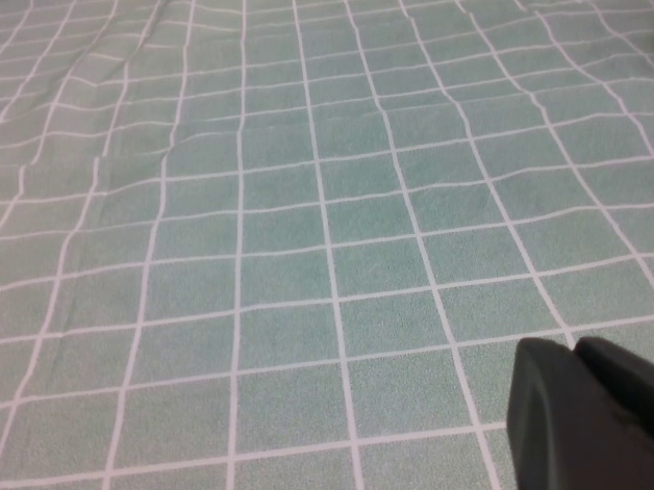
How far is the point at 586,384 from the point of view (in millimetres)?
91

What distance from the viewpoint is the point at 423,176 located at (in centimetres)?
36.5

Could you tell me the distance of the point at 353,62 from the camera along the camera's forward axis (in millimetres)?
486

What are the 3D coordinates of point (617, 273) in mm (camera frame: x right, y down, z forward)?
(134, 13, 294)

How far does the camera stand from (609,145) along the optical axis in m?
0.37

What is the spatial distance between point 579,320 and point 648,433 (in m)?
0.21

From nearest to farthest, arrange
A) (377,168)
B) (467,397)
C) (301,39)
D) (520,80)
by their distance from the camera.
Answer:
(467,397)
(377,168)
(520,80)
(301,39)

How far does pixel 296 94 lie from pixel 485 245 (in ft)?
0.67

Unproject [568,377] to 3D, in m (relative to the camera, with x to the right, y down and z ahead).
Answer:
(0.035, 0.019, 0.093)

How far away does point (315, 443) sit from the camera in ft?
0.80

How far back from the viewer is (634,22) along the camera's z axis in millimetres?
490

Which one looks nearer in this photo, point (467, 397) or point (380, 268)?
point (467, 397)

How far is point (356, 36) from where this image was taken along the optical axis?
522mm

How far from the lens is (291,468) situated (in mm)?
235

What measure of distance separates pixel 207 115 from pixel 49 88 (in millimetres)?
146

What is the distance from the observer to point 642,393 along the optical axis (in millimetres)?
88

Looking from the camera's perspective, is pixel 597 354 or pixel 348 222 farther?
pixel 348 222

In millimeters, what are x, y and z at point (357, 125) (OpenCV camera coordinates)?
(20, -79, 415)

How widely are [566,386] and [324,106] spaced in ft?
1.21

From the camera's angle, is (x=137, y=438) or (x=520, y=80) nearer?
(x=137, y=438)

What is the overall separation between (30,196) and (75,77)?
0.15 meters

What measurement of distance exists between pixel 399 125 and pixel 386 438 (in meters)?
0.23

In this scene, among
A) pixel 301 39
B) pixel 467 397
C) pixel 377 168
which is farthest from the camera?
pixel 301 39
